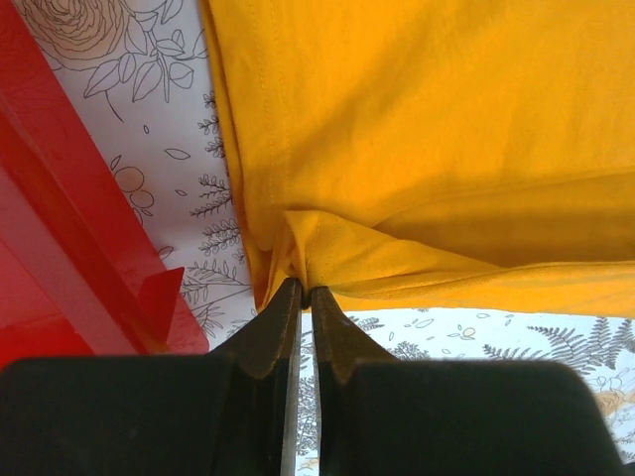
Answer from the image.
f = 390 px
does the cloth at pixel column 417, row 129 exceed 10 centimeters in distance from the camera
Yes
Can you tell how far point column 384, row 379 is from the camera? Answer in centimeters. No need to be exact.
Around 4 centimeters
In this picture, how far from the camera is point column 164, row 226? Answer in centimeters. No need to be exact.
Around 18 centimeters
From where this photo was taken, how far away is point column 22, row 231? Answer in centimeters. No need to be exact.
Around 9 centimeters
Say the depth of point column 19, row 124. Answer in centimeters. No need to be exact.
Around 9 centimeters
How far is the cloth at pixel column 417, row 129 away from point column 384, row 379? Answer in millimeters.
Around 146 millimeters
